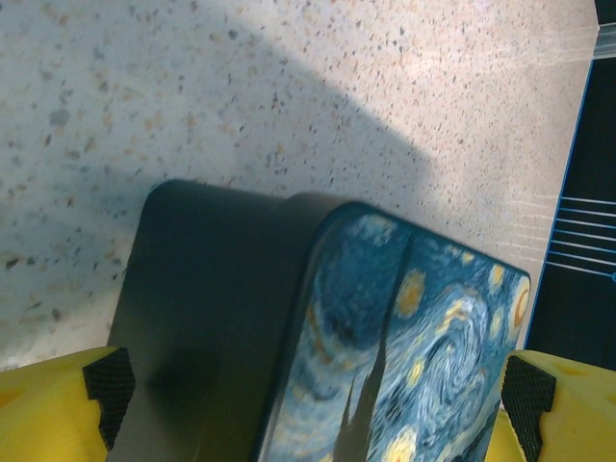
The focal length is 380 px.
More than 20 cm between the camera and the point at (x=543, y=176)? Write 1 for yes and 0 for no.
1
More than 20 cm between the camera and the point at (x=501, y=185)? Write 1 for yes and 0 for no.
1
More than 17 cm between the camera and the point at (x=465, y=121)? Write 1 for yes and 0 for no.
1
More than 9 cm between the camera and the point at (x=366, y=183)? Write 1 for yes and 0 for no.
1
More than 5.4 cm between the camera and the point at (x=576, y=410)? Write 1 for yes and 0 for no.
1
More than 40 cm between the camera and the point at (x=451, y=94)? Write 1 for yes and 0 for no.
0
